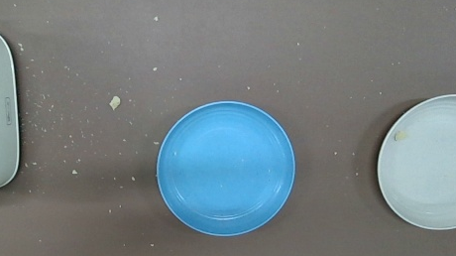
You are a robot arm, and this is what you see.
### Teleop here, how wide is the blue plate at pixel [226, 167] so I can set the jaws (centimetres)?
Probably around 20.0 centimetres.

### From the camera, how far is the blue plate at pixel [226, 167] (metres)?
The blue plate at pixel [226, 167] sits about 0.571 metres away.

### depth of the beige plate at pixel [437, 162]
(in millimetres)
Approximately 555 millimetres.

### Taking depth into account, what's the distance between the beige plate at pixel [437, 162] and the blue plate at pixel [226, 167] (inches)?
Approximately 12.1 inches.

